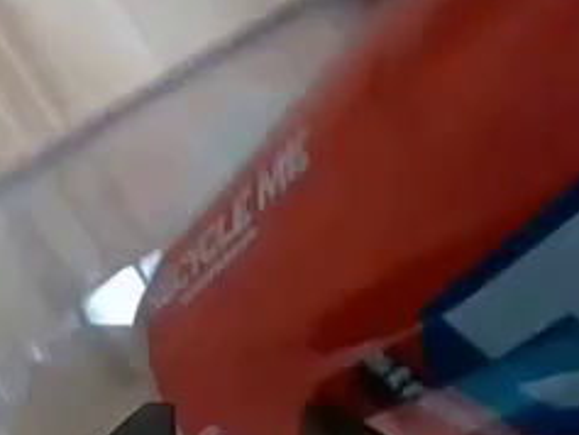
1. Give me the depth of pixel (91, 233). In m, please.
about 0.173 meters
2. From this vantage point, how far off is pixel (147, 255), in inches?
about 6.9 inches
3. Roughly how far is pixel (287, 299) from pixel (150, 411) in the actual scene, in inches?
about 0.9 inches
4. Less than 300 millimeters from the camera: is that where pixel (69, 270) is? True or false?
true
